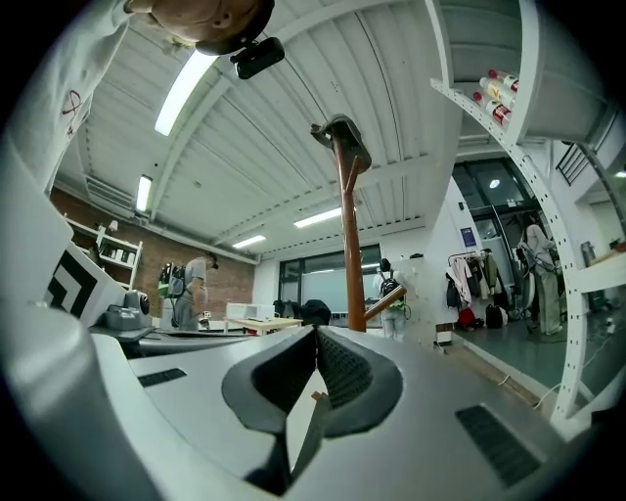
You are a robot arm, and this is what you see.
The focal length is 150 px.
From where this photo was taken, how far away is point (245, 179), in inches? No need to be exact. 84 in
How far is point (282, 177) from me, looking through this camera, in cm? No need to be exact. 216 cm
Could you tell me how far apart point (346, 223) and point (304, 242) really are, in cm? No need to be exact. 425 cm
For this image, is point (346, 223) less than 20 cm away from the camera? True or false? false
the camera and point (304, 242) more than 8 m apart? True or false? false
